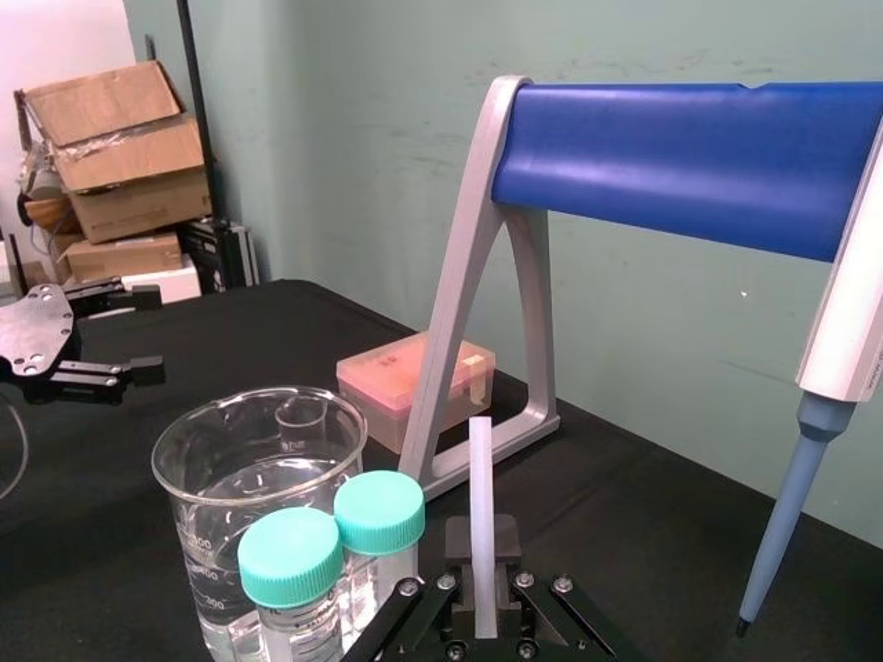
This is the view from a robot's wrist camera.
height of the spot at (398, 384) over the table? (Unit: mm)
53 millimetres.

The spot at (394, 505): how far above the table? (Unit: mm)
124 millimetres.

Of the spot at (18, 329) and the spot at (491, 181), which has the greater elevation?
The spot at (491, 181).

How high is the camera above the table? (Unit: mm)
261 millimetres.

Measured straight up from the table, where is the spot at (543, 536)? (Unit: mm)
0 millimetres.

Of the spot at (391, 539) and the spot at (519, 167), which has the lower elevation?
The spot at (391, 539).

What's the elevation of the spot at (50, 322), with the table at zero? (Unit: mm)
131 millimetres.

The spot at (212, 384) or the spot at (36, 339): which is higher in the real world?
The spot at (36, 339).

